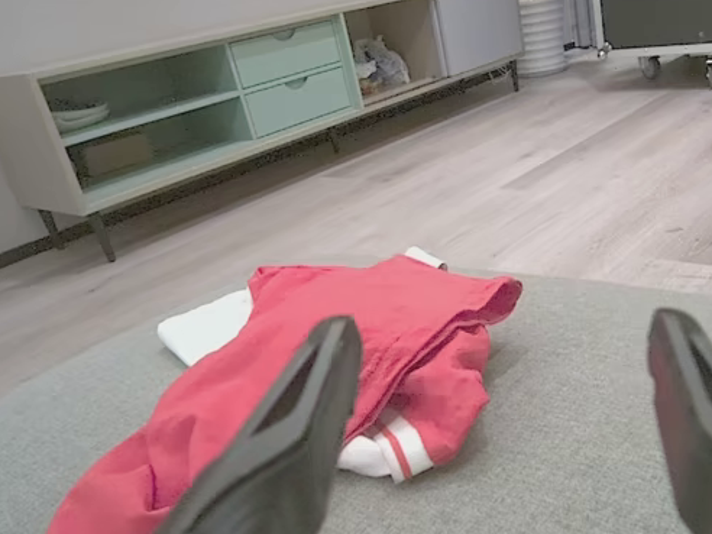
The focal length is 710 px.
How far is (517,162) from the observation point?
2068 mm

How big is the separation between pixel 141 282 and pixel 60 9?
895 mm

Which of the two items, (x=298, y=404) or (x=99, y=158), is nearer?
(x=298, y=404)

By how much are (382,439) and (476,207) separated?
4.949 ft

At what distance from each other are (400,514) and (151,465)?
0.118 metres

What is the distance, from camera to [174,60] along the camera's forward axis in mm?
2337

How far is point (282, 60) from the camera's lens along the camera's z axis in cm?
227.5

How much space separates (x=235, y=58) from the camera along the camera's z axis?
85.52 inches

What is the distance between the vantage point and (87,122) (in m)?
2.085

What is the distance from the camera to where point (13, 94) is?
192.1 centimetres

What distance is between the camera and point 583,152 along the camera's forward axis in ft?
6.578

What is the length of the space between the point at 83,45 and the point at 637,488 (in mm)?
2287

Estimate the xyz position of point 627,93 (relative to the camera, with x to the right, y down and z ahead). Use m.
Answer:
(1.025, -0.666, 2.596)

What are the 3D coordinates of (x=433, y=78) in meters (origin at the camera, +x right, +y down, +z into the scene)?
(0.300, -0.728, 2.768)

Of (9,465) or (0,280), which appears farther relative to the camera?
(0,280)

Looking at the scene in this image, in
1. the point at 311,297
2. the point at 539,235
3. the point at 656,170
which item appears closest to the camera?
the point at 311,297

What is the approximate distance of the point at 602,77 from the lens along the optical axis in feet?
9.665
